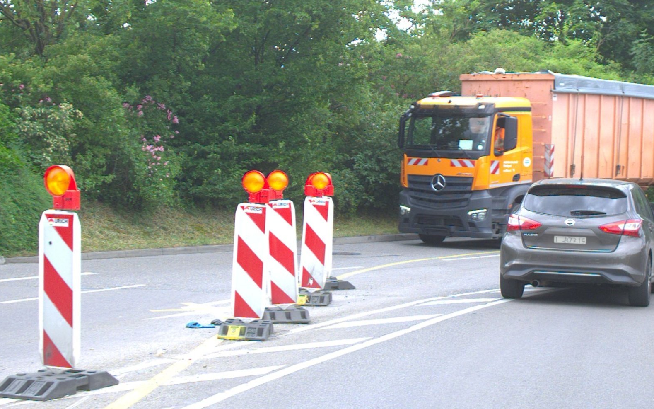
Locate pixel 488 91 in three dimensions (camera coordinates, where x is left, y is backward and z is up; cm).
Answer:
(-373, -3273, 258)

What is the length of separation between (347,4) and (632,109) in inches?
313

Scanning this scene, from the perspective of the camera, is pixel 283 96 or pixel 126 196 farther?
pixel 283 96

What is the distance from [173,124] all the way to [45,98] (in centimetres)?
413

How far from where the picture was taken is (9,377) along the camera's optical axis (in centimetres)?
973

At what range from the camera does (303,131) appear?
32.4 metres

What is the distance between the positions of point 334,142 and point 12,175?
14.5m

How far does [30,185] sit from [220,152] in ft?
26.8

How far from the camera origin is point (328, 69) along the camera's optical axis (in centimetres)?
3210

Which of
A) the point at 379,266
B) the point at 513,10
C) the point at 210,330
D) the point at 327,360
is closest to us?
the point at 327,360

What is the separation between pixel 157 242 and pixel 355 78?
28.5ft

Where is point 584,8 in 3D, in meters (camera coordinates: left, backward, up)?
(-8.93, -49.09, 6.73)

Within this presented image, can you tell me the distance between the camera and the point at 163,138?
29.0m

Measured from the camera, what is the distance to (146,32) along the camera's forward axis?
28.6m

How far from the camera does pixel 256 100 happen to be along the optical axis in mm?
30450

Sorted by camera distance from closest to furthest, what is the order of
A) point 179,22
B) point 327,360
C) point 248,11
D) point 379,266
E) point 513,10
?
point 327,360 < point 379,266 < point 179,22 < point 248,11 < point 513,10

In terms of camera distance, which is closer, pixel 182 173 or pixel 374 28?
pixel 182 173

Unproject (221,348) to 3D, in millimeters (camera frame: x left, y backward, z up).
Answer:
(863, -11665, -1171)

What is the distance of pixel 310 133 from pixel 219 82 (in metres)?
3.07

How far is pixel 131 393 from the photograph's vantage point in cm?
912

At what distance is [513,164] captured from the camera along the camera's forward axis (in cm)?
2978

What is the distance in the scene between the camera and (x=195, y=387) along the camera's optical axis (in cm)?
949
